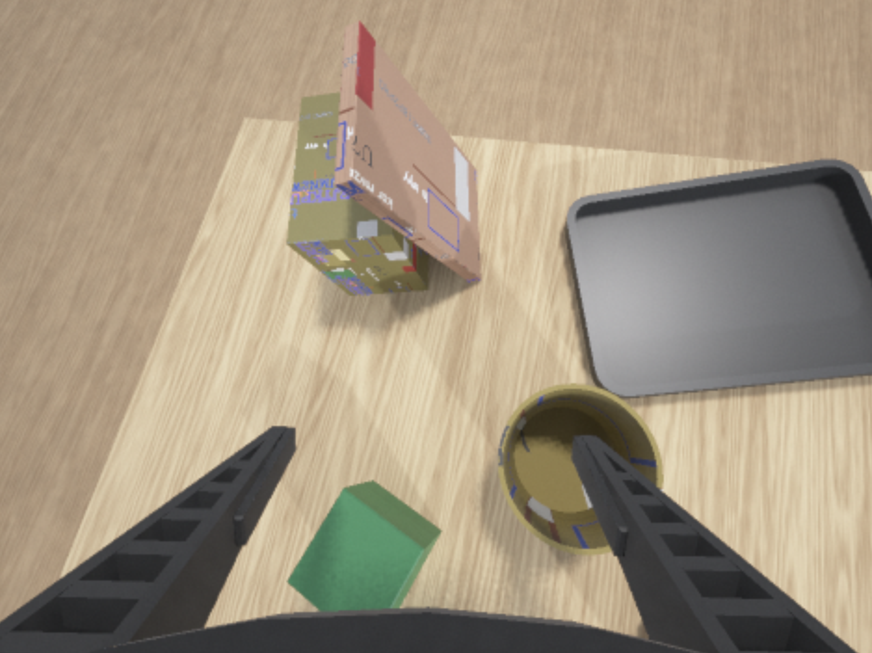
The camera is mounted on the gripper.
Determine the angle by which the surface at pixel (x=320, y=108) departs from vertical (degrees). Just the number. 90
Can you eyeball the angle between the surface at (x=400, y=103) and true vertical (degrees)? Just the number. 17
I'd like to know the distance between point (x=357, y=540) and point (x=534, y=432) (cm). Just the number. 8
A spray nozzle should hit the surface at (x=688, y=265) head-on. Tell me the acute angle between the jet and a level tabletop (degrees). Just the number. 90
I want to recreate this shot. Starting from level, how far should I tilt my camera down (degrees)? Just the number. 73
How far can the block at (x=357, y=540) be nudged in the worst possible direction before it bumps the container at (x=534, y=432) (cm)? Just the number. 4
